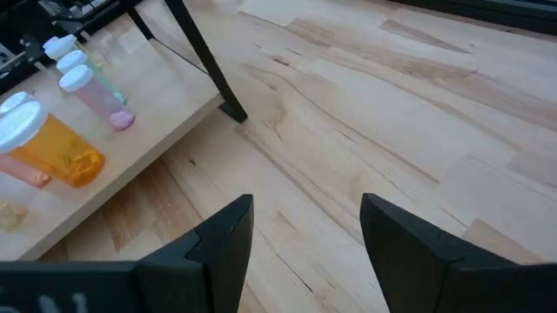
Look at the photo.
**Question:** Is the white bottle cap near (76, 78) to the gripper's left or to its right?
(a) right (b) left
**Answer:** b

**Question:** Which way in the onboard image, up or down, gets the tool pointing at the white bottle cap near (76, 78)?
(a) up (b) down
**Answer:** a

**Question:** Work out how much the end effector should move sideways and vertically to point at the pale round cap near (74, 59).
(a) right 20.0 centimeters and up 4.9 centimeters (b) left 20.0 centimeters and up 4.9 centimeters (c) left 20.0 centimeters and down 4.9 centimeters (d) right 20.0 centimeters and down 4.9 centimeters
**Answer:** b

**Question:** From the tips of the fingers, how far forward along the approach axis is the pale round cap near (74, 59)?
(a) 9.8 centimeters (b) 32.2 centimeters (c) 17.8 centimeters
**Answer:** c

**Question:** How much approach distance remains between the fingertips and the white bottle cap near (76, 78)?
(a) 14.7 centimeters (b) 9.7 centimeters
**Answer:** a

